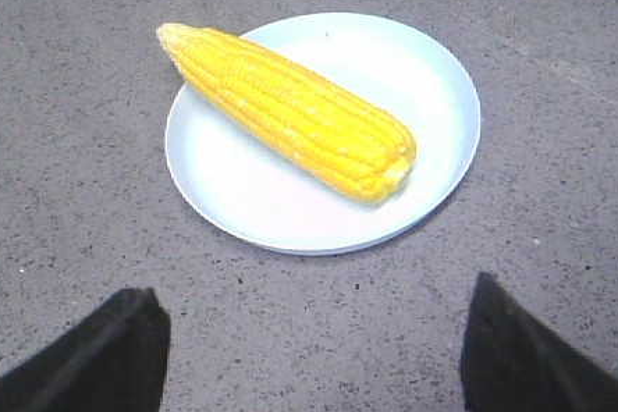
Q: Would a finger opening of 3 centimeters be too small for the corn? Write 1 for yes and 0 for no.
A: 1
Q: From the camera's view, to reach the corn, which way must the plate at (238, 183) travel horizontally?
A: right
